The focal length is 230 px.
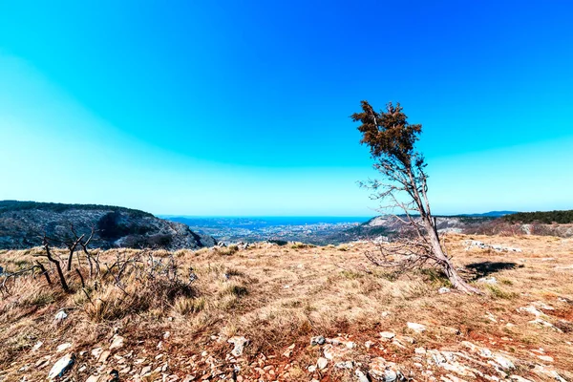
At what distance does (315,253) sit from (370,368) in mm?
16268

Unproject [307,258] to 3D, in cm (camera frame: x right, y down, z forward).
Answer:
(154, 483, 1625)

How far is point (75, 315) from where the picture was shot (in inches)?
192

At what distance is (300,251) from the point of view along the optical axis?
20422 millimetres

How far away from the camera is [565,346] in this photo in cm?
375

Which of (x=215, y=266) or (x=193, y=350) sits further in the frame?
(x=215, y=266)

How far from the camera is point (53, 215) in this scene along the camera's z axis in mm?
67250

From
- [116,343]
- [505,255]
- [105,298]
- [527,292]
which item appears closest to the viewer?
[116,343]

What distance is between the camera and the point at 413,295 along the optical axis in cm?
681

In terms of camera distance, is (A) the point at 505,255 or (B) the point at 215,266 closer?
(B) the point at 215,266

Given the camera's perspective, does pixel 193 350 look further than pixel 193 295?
No

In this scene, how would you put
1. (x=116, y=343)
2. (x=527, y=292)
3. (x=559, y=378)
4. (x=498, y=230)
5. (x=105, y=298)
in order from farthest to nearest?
(x=498, y=230) → (x=527, y=292) → (x=105, y=298) → (x=116, y=343) → (x=559, y=378)

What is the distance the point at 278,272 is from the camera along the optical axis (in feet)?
35.8

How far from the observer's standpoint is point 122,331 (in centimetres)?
441

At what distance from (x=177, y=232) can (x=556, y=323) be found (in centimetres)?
8661

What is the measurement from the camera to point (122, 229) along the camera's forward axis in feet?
245

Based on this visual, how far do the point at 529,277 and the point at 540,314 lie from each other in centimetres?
499

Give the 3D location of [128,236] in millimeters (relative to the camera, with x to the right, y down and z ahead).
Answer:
(-50113, 14383, 71812)

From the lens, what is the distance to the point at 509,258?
13711 millimetres

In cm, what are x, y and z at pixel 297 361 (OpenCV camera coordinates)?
(17, 265, 352)

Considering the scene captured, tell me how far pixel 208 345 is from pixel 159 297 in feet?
8.80

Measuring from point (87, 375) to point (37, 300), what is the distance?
3863mm

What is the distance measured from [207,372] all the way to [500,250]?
21.3 metres
